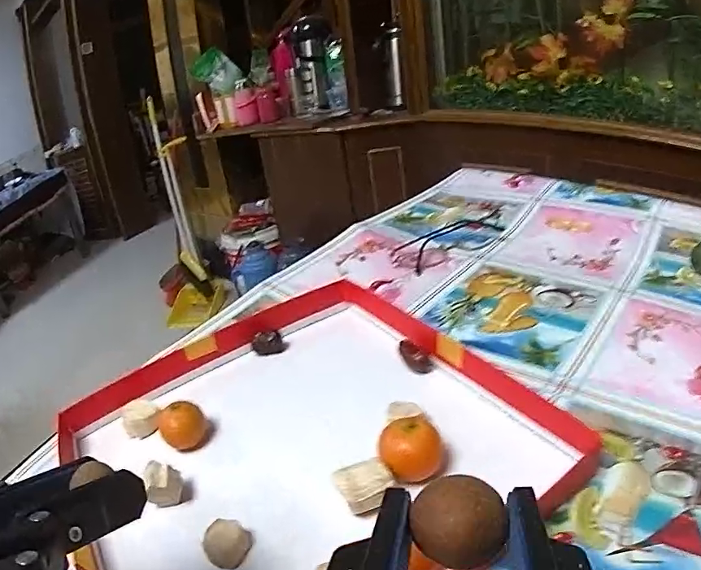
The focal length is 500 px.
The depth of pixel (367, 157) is 1536 millimetres.
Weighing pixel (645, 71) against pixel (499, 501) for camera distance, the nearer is pixel (499, 501).
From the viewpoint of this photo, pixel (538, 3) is 1151 millimetres away.
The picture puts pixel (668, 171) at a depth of 1025 millimetres.
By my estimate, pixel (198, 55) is 1890 millimetres from the camera.
